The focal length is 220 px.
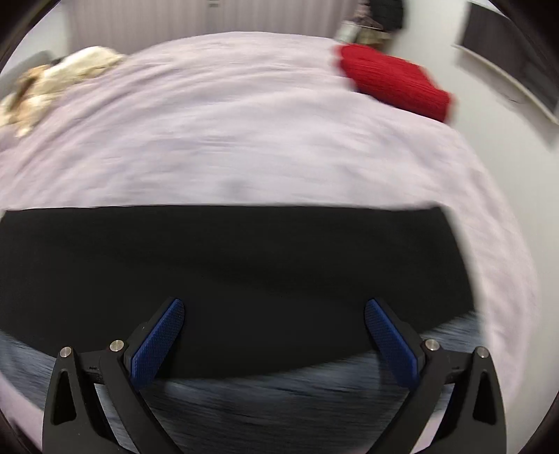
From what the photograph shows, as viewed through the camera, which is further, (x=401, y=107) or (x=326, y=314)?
(x=401, y=107)

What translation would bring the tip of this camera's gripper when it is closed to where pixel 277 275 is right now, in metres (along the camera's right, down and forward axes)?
(0.001, -0.016, -0.016)

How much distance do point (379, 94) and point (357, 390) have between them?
390 millimetres

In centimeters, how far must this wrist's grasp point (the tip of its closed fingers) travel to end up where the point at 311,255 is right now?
3.5

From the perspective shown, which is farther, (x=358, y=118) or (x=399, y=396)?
(x=358, y=118)

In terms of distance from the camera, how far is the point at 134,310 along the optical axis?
9.8 centimetres

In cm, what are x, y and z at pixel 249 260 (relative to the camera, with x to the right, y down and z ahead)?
(-1.3, 1.3, 11.6)

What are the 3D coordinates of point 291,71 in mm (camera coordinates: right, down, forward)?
(33, -299, 302)

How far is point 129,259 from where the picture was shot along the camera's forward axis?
4.47 inches

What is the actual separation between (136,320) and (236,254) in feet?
0.233

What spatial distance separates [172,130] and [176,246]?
161 mm

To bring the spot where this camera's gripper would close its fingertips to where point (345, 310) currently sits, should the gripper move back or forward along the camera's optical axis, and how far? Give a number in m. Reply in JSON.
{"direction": "back", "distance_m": 0.024}

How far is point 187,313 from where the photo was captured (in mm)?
101

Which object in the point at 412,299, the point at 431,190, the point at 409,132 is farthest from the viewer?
the point at 409,132

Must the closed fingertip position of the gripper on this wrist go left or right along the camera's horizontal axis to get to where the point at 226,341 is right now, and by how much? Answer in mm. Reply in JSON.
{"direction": "left", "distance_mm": 24}

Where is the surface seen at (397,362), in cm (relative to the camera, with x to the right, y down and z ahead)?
(4.9, 5.0, 6.4)

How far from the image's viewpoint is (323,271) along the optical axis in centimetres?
11.5

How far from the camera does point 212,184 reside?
15.8 centimetres

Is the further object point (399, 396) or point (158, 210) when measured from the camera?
point (158, 210)

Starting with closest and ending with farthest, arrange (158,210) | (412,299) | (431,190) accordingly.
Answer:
(412,299) < (158,210) < (431,190)

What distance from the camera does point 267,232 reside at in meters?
0.125

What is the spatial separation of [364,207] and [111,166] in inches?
9.83

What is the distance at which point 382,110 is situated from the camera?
0.820 ft

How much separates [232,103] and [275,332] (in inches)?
10.23

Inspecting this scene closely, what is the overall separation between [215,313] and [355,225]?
98mm

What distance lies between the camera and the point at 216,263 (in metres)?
0.115

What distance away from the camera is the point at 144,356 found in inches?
2.39
